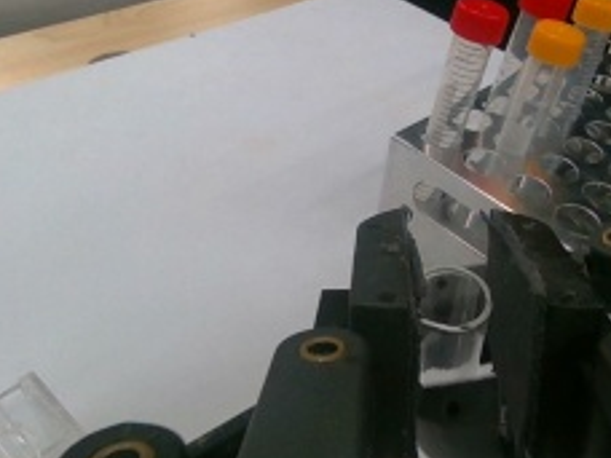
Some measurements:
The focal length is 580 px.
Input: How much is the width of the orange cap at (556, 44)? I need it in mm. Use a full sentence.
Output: To fit around the orange cap at (556, 44), the fingers should spread 20 mm.
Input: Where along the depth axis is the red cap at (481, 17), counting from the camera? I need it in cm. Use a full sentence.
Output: The range from the camera to the red cap at (481, 17) is 21.8 cm.
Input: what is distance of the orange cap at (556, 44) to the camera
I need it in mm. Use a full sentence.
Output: In camera coordinates, the orange cap at (556, 44) has a depth of 226 mm.
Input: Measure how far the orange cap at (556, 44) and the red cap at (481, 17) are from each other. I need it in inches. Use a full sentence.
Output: The distance separating the orange cap at (556, 44) and the red cap at (481, 17) is roughly 1.3 in.
